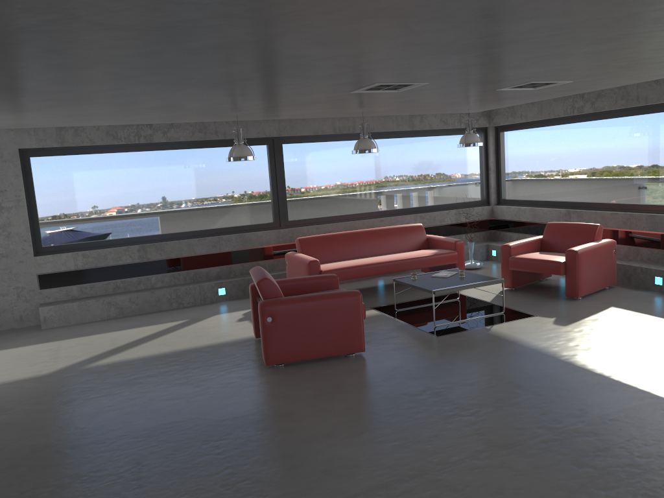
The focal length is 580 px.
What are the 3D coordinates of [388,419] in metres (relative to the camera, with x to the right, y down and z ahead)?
(0.43, 1.29, 4.37)

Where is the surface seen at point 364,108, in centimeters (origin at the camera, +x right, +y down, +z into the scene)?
(43, -183, 749)

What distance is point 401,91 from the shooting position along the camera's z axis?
230 inches

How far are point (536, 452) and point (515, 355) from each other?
6.19ft

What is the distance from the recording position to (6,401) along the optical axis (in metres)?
5.29

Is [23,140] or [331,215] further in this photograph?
[331,215]

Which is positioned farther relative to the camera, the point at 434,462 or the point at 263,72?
the point at 263,72

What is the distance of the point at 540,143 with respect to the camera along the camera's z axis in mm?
9952

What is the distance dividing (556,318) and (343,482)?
4.11 meters

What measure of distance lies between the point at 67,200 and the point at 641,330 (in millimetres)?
7551

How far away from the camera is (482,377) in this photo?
16.6 ft

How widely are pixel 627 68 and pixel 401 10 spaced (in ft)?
11.9

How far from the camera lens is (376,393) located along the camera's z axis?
488 centimetres

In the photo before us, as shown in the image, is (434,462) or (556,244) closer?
(434,462)

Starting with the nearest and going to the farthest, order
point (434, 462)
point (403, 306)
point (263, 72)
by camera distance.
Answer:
point (434, 462)
point (263, 72)
point (403, 306)

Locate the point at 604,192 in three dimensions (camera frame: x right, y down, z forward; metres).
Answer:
(4.19, -0.87, 8.86)

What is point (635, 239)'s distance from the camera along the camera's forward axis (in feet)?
27.0

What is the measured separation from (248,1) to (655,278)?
7.04 metres

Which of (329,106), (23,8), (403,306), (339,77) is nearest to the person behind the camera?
(23,8)

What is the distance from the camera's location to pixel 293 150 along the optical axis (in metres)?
9.51

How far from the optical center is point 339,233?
9.04 meters

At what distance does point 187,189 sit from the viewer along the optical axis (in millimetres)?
8904

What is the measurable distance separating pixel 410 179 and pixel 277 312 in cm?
556
